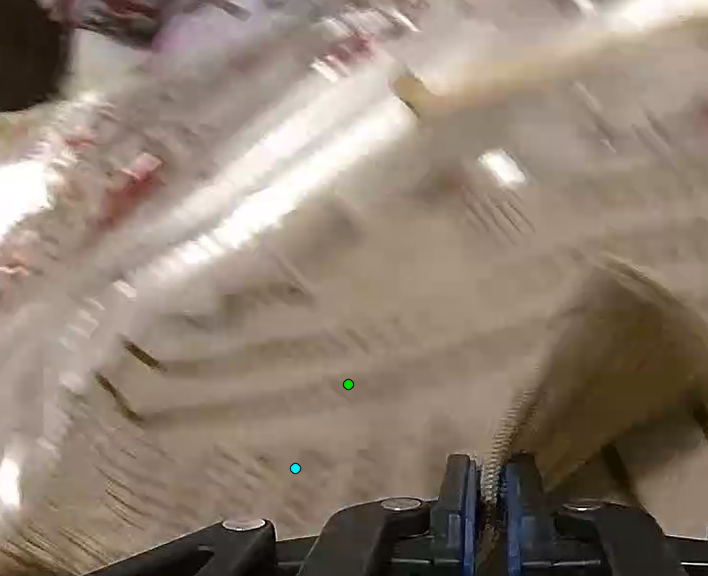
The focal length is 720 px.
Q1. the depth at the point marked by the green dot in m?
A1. Approximately 0.272 m.

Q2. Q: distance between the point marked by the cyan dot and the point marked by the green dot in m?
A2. approx 0.039 m

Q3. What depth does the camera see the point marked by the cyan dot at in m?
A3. Somewhere near 0.253 m.

